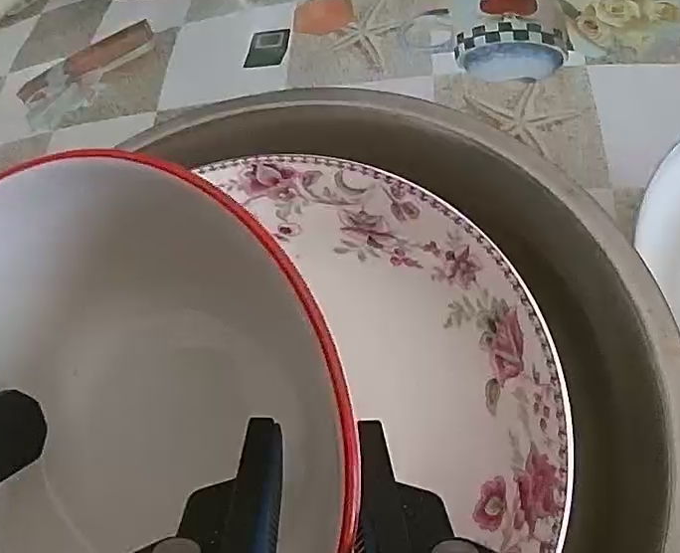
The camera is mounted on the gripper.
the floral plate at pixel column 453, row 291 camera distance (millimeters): 162
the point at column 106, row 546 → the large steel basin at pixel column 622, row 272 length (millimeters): 147
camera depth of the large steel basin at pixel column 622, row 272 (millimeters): 134
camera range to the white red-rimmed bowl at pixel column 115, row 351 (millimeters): 158
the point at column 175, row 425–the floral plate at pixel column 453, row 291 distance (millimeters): 82
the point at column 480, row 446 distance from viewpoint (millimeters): 146
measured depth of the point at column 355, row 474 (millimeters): 89
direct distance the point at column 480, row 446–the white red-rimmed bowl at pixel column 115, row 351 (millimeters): 100
